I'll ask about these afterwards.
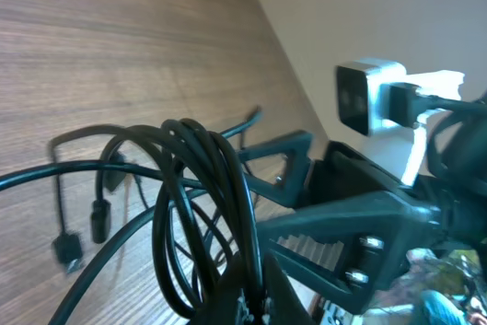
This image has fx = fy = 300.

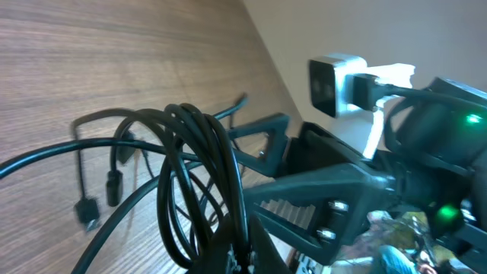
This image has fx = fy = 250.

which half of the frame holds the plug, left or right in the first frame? Left
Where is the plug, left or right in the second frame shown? Left
